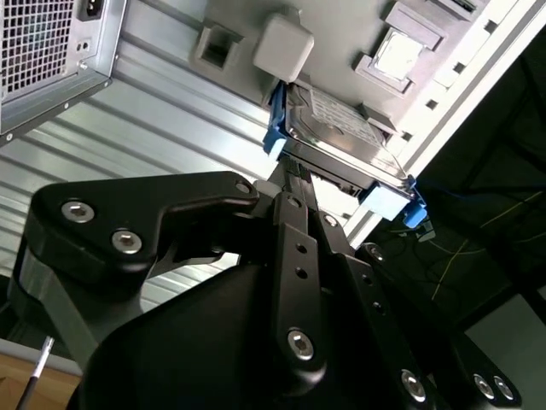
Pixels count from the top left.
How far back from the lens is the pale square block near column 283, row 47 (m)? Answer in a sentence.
Relative to the camera, the pale square block near column 283, row 47 sits at a depth of 0.188 m.

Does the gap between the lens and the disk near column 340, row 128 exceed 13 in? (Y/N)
N

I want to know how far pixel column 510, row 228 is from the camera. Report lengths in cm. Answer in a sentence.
The range from the camera to pixel column 510, row 228 is 140.4 cm.

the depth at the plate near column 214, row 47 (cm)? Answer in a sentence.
The distance between the lens and the plate near column 214, row 47 is 30.2 cm.

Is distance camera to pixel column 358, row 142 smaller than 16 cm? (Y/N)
N

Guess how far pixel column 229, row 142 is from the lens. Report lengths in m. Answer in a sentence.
From the lens, pixel column 229, row 142 is about 0.378 m away.

